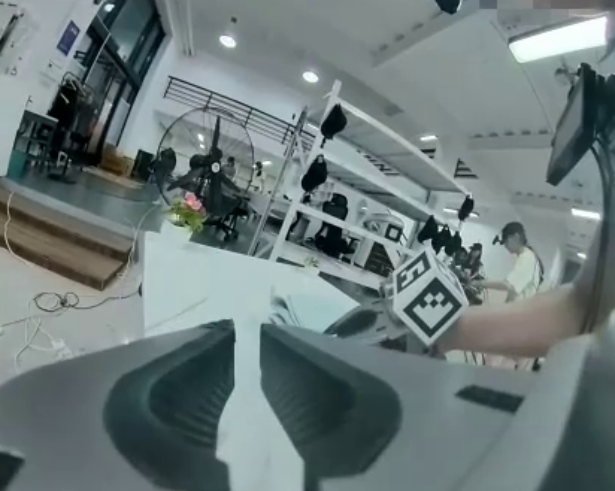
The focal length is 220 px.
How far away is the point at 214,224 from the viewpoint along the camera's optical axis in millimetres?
2915

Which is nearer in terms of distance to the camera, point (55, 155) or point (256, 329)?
point (256, 329)

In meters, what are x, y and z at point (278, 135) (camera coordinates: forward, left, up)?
(6.752, 0.824, 3.570)

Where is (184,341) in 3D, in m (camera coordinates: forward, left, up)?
(0.081, 0.048, -0.041)

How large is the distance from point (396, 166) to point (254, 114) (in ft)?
18.575

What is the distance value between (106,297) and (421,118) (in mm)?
3734

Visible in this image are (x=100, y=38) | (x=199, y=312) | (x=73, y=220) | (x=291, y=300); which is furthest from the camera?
(x=100, y=38)

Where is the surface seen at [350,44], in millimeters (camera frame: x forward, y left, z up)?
(1916, -587, 2093)

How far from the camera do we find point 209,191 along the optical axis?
4.696ft

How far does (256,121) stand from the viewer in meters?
6.404

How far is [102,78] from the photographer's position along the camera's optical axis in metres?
2.493

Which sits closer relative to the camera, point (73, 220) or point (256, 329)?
point (256, 329)

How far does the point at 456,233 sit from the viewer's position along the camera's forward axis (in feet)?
7.810

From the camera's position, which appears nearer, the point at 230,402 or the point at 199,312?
the point at 230,402

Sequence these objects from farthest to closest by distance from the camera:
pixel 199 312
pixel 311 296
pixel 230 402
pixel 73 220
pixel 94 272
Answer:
1. pixel 73 220
2. pixel 94 272
3. pixel 311 296
4. pixel 199 312
5. pixel 230 402

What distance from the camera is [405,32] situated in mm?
1583

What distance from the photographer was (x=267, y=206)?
2.073m

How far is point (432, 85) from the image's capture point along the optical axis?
223.2cm

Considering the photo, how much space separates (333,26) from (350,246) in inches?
113.97

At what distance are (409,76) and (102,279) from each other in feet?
11.704

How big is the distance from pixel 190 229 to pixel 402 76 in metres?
2.945

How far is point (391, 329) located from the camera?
0.904ft

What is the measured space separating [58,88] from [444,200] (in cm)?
557.3
